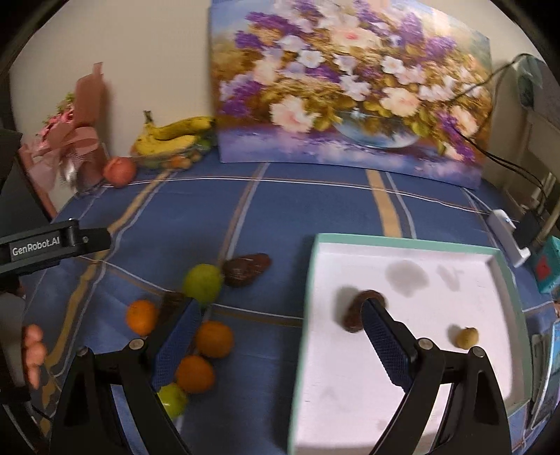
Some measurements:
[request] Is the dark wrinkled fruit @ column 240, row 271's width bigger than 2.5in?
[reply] No
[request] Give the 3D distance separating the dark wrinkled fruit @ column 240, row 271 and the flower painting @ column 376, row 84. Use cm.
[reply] 37.5
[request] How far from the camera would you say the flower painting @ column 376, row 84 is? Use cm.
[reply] 27.5
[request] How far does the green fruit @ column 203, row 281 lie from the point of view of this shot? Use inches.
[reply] 7.8
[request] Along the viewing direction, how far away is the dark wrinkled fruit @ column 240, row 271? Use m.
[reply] 0.214
